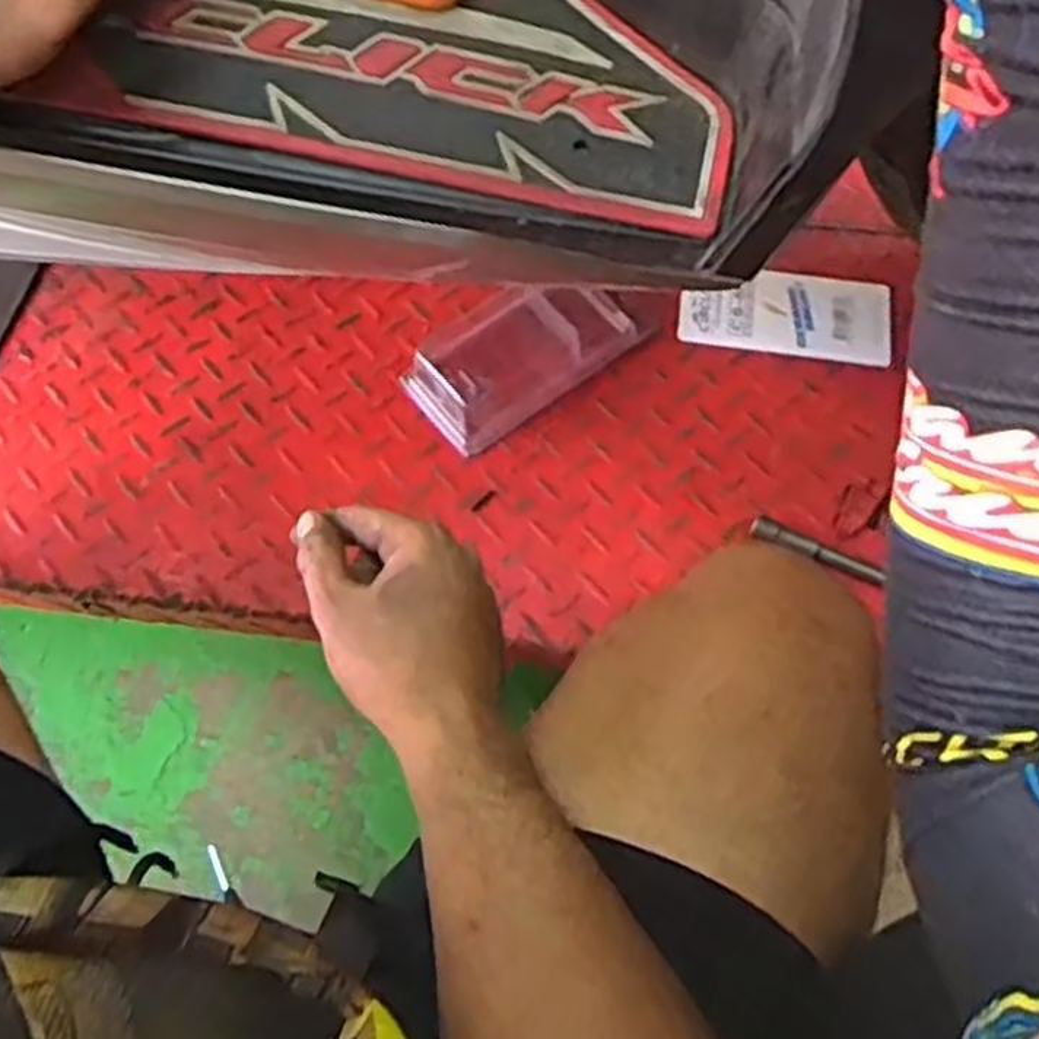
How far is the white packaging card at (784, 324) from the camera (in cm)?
74.6
